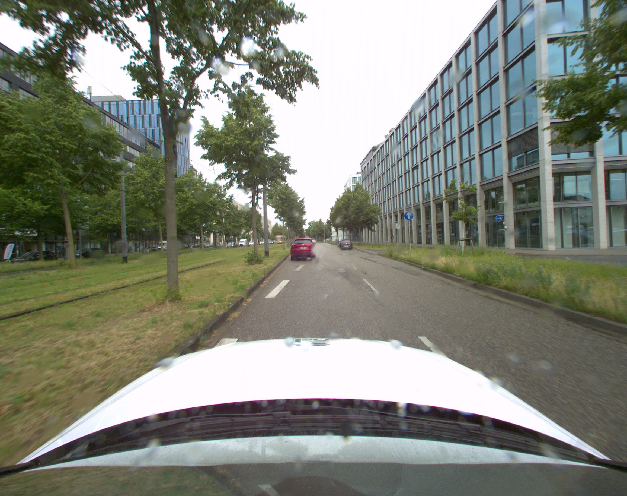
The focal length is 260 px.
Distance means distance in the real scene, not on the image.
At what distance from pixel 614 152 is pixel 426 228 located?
24338 mm

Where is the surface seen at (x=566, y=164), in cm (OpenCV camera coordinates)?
(2096, -682, 2242)

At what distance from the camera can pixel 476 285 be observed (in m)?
8.06

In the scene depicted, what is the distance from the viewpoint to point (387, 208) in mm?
64315

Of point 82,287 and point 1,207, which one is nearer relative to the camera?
point 82,287

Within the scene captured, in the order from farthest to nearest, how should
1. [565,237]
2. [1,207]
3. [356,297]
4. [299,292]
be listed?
[565,237] > [1,207] > [299,292] > [356,297]

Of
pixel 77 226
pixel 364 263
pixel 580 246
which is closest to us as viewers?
pixel 364 263

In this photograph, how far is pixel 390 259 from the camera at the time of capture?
17867 millimetres

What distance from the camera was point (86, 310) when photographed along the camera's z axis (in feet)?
18.0

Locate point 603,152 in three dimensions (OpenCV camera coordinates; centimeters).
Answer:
(2359, -772, 2206)

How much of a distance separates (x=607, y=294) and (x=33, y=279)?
19468 millimetres

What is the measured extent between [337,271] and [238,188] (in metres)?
8.94

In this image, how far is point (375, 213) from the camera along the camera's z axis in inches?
1642

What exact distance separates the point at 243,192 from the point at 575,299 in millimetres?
15856

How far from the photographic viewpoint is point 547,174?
22.4 meters

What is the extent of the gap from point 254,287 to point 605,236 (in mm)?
29322

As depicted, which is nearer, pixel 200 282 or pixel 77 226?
pixel 200 282

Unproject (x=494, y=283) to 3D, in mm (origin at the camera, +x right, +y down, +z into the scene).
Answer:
(4956, 936, 7447)

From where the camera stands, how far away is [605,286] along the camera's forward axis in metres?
6.56

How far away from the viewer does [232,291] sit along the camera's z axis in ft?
22.4

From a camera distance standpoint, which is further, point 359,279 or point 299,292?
point 359,279

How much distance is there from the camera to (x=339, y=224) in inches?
2606

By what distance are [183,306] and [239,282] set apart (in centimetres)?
292
